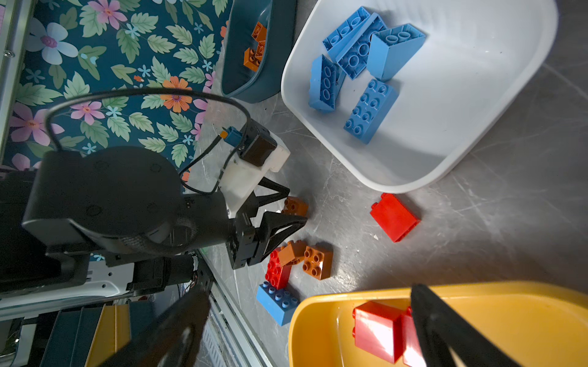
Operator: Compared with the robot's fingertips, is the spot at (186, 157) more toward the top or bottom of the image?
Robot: The spot at (186, 157) is nearer the top of the image than the robot's fingertips.
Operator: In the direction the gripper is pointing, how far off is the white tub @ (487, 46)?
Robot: Estimated 15.2 cm.
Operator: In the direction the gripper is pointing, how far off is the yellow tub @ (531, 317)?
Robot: Estimated 2.5 cm.
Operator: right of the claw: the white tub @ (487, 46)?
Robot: Yes
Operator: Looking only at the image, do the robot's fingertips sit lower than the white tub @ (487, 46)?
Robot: Yes.
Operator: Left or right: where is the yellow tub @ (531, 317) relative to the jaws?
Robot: Looks like right.
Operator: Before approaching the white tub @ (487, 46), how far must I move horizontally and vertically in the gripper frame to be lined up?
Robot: The in-plane displacement from the gripper axis to the white tub @ (487, 46) amounts to 16.4 cm to the right and 10.3 cm up.
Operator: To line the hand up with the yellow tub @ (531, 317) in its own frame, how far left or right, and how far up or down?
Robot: It's 16.3 cm to the right and 6.5 cm down in the gripper's frame.
